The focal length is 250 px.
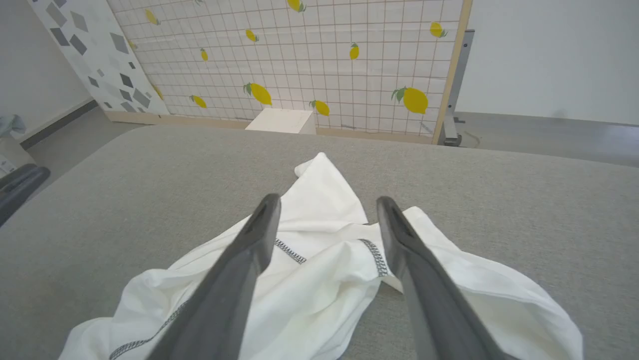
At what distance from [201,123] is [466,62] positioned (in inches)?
46.52

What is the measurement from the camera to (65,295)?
0.262m

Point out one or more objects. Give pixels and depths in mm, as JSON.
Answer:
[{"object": "garment", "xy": [319, 279], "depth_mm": 180}]

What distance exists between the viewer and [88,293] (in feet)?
0.853

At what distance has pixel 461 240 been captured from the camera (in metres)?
0.253

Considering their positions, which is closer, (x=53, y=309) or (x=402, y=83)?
(x=53, y=309)

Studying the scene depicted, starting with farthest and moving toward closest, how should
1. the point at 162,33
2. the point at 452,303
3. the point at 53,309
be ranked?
the point at 162,33 > the point at 53,309 > the point at 452,303

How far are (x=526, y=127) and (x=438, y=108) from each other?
16.78 inches

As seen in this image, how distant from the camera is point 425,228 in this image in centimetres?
25.5

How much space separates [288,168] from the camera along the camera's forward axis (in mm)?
374

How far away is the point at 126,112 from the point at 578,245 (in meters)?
1.825

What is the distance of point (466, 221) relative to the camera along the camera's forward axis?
0.887 ft

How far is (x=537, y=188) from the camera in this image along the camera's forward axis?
0.298m

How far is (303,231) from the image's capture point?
0.898 feet

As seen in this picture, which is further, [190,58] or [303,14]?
[190,58]

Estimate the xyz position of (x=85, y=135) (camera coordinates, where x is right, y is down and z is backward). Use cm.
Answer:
(-139.9, -26.8, -142.0)

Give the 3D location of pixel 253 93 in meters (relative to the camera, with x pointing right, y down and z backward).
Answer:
(-0.268, -0.360, -1.013)

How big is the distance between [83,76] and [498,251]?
188.0 cm
